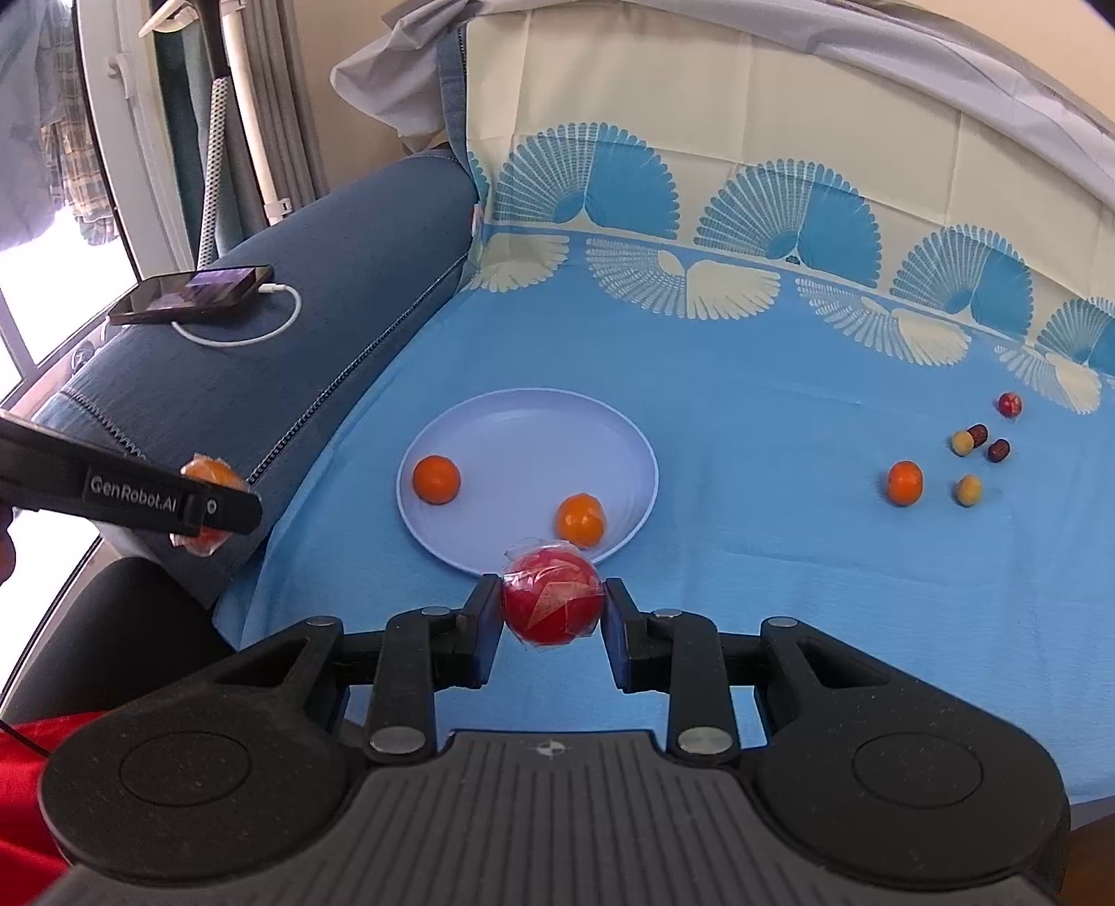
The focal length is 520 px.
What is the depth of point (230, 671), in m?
0.07
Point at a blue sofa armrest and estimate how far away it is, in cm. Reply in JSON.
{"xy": [373, 256], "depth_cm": 51.0}
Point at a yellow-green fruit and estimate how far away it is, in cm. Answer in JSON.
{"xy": [969, 488], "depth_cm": 37.0}
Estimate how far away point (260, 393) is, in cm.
37.3
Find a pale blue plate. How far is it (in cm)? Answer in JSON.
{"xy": [524, 448], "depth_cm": 44.5}
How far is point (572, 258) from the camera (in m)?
0.71
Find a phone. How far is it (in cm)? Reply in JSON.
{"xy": [195, 294], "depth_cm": 35.1}
